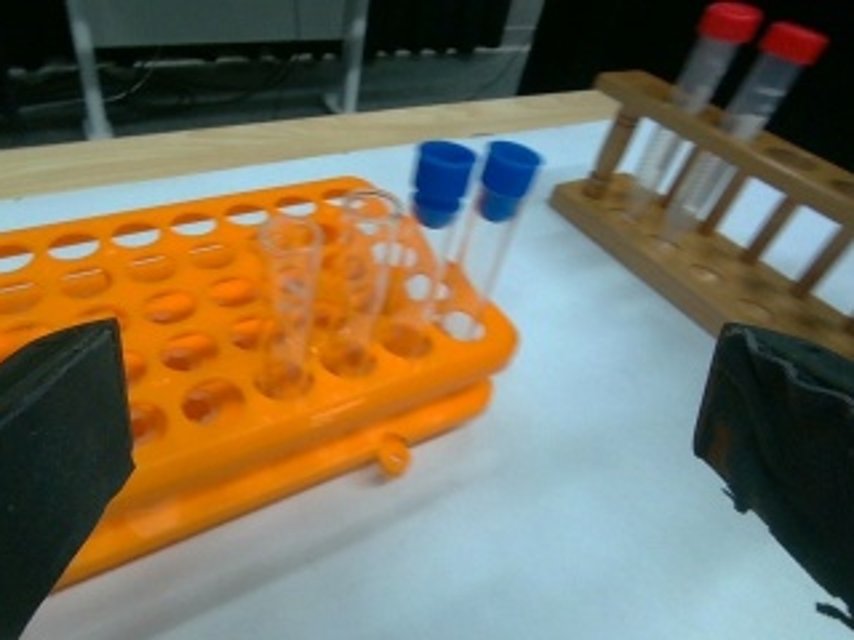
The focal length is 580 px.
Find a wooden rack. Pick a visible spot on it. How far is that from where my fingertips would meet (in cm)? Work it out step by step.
Where the fingertips would meet: at (406, 359), depth ≈ 11.4 cm
Wooden rack: at (708, 273), depth ≈ 31.5 cm
Ahead = object depth − fingertip depth = 31.5 − 11.4 = 20.1 cm
Right of the fingertips ≈ 18.2 cm
Down from the fingertips ≈ -3.4 cm
Distance = √(ahead² + right² + down²) = √(20.1² + 18.2² + (-3.4)²) = 27.3 cm
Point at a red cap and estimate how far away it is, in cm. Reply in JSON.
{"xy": [791, 44], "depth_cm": 25.1}
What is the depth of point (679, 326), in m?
0.301
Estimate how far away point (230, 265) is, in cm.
21.7
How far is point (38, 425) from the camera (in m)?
0.066
